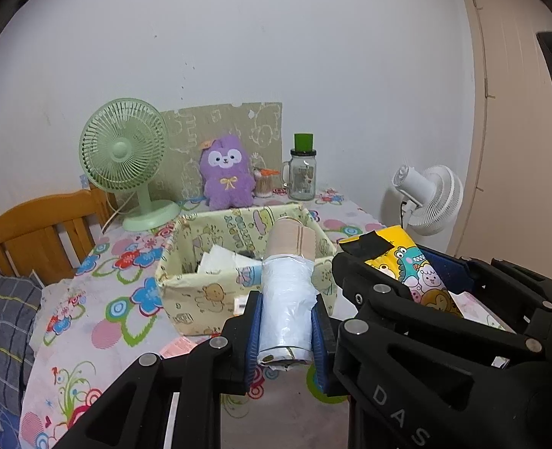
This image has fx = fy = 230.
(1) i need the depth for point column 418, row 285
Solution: 105 millimetres
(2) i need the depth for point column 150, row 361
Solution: 60 millimetres
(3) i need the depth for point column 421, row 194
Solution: 717 millimetres
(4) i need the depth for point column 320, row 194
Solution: 703 millimetres
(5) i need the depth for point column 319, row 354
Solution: 73 millimetres
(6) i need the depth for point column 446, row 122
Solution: 828 millimetres
